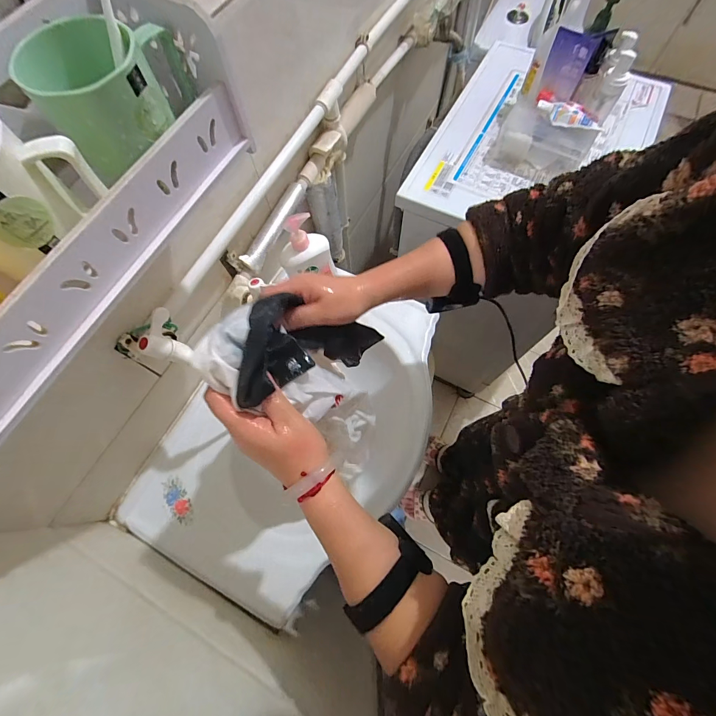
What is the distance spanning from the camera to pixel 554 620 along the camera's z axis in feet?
0.564

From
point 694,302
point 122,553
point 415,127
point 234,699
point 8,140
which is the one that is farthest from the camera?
point 415,127

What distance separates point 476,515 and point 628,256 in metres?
0.387

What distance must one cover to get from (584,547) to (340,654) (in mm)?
574

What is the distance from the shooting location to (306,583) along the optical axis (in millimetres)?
546

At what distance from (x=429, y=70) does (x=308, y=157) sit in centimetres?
68.1

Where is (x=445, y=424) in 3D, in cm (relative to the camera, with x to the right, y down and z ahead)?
(36.1, 27.6, 143.0)

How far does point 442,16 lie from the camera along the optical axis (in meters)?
0.780

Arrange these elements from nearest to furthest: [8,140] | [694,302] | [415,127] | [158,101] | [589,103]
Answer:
[694,302], [8,140], [158,101], [589,103], [415,127]

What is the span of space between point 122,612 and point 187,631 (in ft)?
0.266

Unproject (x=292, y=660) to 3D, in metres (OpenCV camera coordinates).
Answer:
(-0.093, 0.432, 0.493)

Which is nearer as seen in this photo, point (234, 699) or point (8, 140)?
point (8, 140)

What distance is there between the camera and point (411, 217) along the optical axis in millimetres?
748

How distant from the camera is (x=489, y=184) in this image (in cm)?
72.0

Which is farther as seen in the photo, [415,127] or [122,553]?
[415,127]

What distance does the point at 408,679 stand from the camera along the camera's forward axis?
0.252m

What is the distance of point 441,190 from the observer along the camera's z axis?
2.383 feet

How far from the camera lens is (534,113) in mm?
691

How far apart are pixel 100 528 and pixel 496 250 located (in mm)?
714

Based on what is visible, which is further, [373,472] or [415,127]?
[415,127]

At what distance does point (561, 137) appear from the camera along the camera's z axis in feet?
2.242

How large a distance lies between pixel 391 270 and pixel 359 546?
0.941 feet

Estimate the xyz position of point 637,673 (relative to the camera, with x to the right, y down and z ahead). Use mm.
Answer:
(114, 129, 141)
